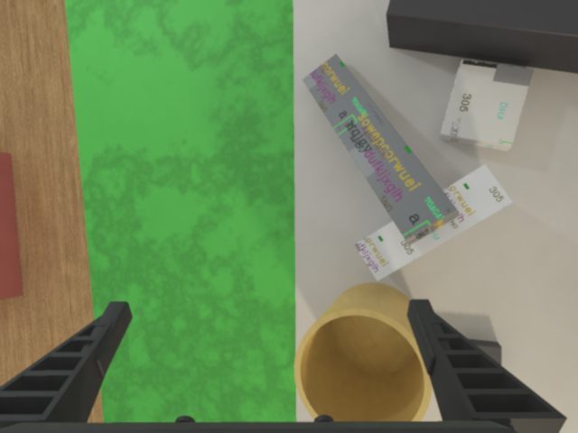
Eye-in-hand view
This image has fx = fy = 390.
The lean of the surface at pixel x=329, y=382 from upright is 0°.
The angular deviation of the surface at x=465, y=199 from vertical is 90°.
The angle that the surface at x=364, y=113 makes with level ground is 24°.
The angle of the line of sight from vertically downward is 17°.
